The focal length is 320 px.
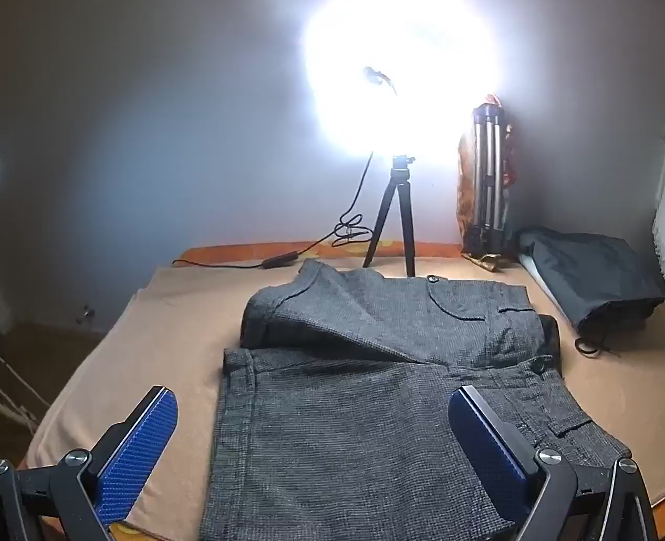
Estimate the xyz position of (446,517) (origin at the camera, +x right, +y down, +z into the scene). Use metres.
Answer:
(0.087, 0.176, 0.172)

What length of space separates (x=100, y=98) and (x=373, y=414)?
2.600 ft

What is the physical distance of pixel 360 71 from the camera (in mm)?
460

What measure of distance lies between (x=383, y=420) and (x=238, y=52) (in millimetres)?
604

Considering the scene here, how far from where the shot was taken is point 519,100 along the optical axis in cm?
46.7

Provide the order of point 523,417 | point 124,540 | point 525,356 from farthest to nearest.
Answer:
point 525,356 → point 523,417 → point 124,540

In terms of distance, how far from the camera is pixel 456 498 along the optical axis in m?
0.184

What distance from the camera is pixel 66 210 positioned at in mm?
640

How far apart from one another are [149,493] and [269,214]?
1.673 feet

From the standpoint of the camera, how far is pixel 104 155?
567 millimetres

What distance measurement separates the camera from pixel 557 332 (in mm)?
325

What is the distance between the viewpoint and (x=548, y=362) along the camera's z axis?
0.286m

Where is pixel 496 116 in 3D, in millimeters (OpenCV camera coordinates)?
(275, -259, 443)

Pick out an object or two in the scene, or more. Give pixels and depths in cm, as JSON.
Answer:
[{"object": "tripod", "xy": [408, 216], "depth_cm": 47.9}, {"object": "pants", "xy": [361, 418], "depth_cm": 26.8}]

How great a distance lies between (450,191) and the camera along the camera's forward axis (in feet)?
1.812

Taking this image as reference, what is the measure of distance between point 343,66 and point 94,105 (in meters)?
0.553

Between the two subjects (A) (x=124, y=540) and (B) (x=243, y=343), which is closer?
(A) (x=124, y=540)

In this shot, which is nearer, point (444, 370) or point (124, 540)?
point (124, 540)
